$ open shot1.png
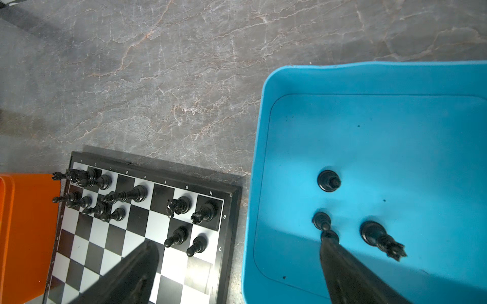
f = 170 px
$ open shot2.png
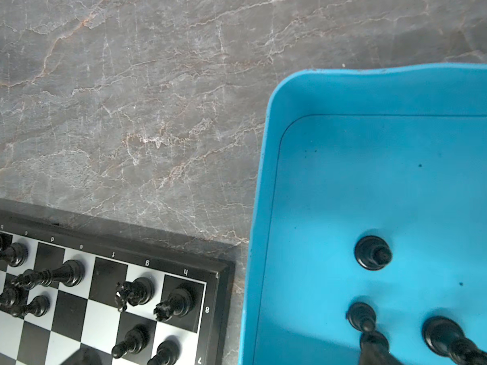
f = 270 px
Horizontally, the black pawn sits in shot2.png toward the right.
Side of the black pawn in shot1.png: right.
